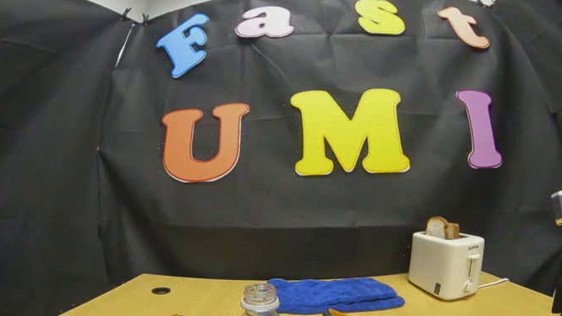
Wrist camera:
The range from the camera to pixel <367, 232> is 0.67 m.
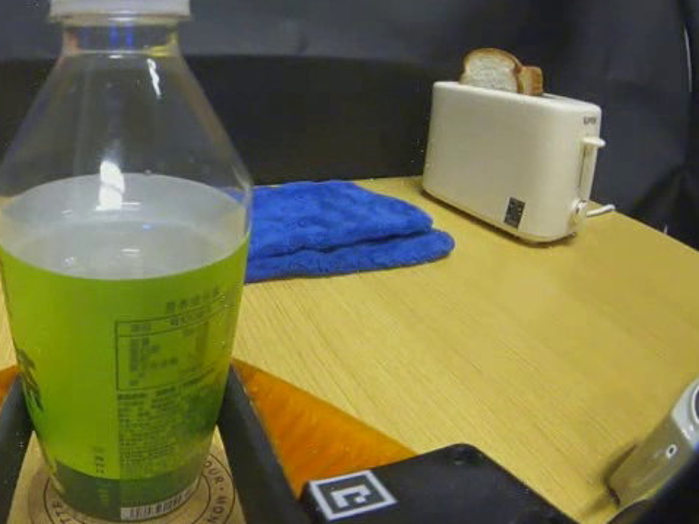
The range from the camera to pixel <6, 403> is 0.10 m.
